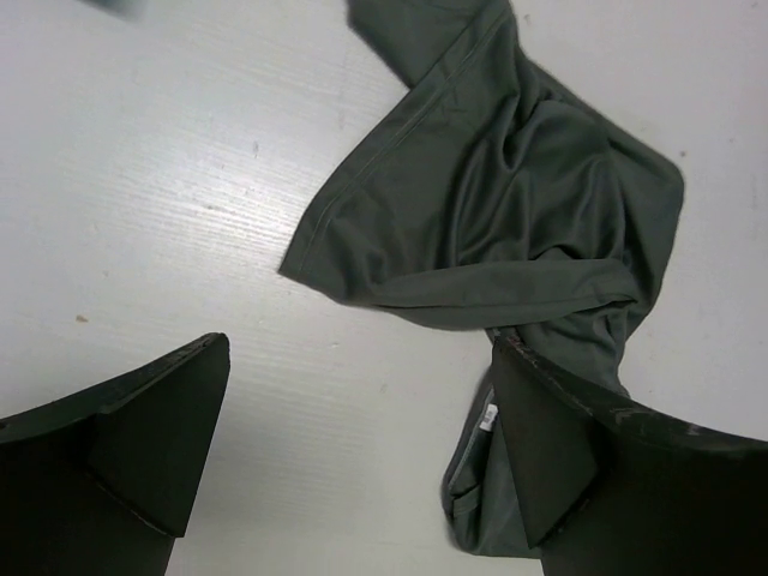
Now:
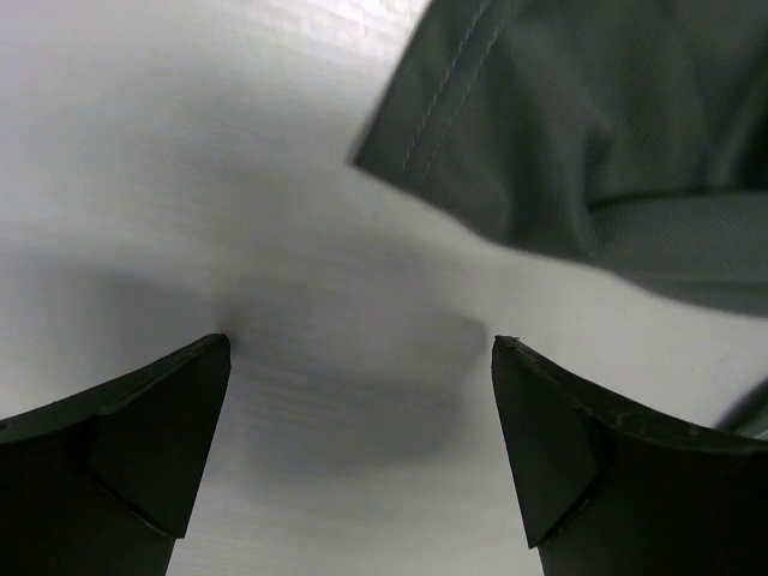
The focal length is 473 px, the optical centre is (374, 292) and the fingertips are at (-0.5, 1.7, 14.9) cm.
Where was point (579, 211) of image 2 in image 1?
[371, 282]
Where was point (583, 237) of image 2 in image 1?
[375, 293]
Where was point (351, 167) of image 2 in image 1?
[276, 273]
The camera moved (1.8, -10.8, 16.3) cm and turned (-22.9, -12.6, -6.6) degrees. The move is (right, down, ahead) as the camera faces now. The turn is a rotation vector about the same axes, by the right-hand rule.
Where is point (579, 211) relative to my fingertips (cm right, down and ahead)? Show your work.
Same point in image 1: (371, 282)
Lens distortion: small
Corrected for the turn = (371, 282) rotated by (22.9, 12.6, 6.6) degrees = (496, 83)
Shift in y = 83 - 211 = -128 px
Pixels from centre = 83 - 292 = -209 px
Depth = (focal length * move down - pixels from centre * move ahead) / shift = (473 * (-10.8) - (-209) * 16.3) / (-128) = (-5108.4 - (-3406.7)) / (-128) = -1701.7 / (-128) = 13.3 cm
Right of the camera = (x - centre x) * depth / focal length = (579 - 374) * 13.3 / 473 = 5.8 cm
Down from the camera = (y - centre y) * depth / focal length = (211 - 292) * 13.3 / 473 = -2.3 cm
From the fingertips = (right, down, depth) - fingertips = (5.8, -2.3, 13.3) - (-0.5, 1.7, 14.9) = (6.3, -4.0, -1.6) cm
Would closing now pinch that exact spot? no
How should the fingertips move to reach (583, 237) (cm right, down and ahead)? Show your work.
Same point in image 1: (375, 293)
Lens distortion: small
Corrected for the turn = (375, 293) rotated by (22.9, 12.6, 6.6) degrees = (498, 97)
Shift in y = 97 - 237 = -140 px
Pixels from centre = 97 - 292 = -195 px
Depth = (focal length * move down - pixels from centre * move ahead) / shift = (473 * (-10.8) - (-195) * 16.3) / (-140) = (-5108.4 - (-3178.5)) / (-140) = -1929.9 / (-140) = 13.8 cm
Right of the camera = (x - centre x) * depth / focal length = (583 - 374) * 13.8 / 473 = 6.1 cm
Down from the camera = (y - centre y) * depth / focal length = (237 - 292) * 13.8 / 473 = -1.6 cm
From the fingertips = (right, down, depth) - fingertips = (6.1, -1.6, 13.8) - (-0.5, 1.7, 14.9) = (6.6, -3.3, -1.1) cm
Would closing now pinch that exact spot? no
